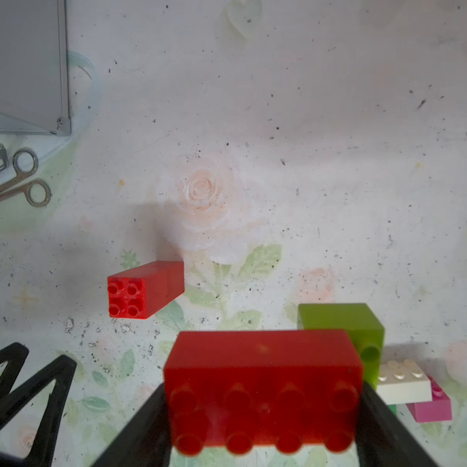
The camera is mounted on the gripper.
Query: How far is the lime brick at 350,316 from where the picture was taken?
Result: Close to 11.3 centimetres.
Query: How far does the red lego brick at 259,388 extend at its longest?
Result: 6.2 centimetres or so.
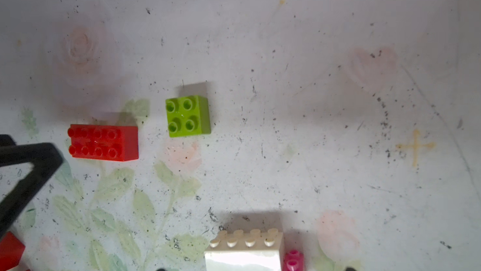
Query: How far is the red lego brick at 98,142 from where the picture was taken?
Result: Close to 20.9 centimetres.
